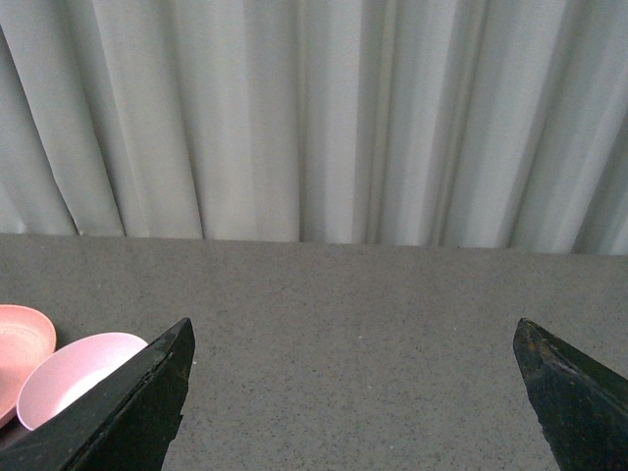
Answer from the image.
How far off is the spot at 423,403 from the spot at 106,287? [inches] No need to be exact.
Roughly 19 inches.

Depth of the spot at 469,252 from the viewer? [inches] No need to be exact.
27 inches.

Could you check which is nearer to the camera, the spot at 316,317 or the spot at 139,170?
I'd say the spot at 316,317.

